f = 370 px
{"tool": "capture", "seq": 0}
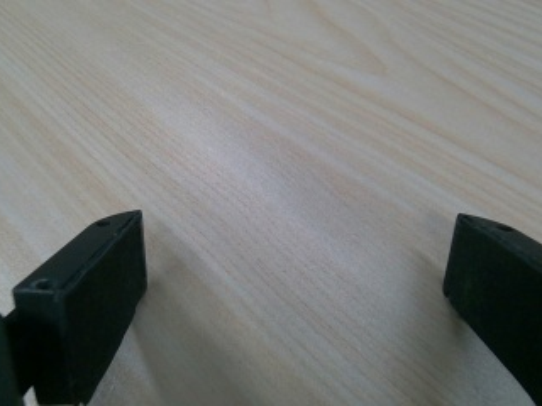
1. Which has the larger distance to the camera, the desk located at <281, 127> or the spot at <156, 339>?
desk located at <281, 127>
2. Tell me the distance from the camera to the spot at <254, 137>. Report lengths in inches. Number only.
5.0
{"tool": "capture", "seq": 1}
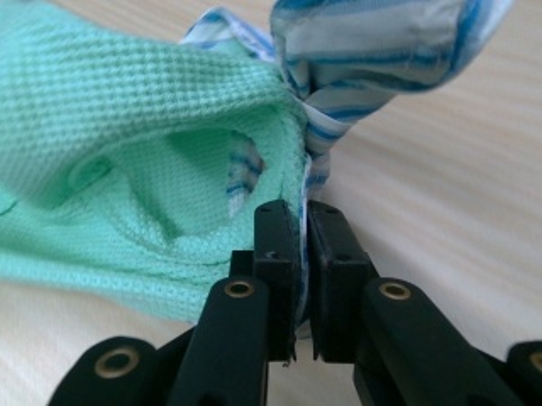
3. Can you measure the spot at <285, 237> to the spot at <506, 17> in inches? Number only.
7.0
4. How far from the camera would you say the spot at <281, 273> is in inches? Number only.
2.9
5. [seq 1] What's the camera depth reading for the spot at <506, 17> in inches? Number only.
7.1
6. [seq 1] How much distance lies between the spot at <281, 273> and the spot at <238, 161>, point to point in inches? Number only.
2.1
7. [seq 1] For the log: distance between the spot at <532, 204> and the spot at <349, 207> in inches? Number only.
2.6
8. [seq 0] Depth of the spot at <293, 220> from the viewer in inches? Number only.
4.4
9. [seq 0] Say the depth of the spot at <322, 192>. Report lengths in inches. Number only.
4.6
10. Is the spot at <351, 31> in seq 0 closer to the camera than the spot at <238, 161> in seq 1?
No.
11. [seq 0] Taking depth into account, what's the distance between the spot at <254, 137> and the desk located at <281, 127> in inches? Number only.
0.4
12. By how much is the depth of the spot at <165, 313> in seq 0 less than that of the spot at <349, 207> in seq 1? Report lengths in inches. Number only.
1.8
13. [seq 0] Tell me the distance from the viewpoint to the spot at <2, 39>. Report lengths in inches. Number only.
5.9
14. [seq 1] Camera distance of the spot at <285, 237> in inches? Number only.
3.2
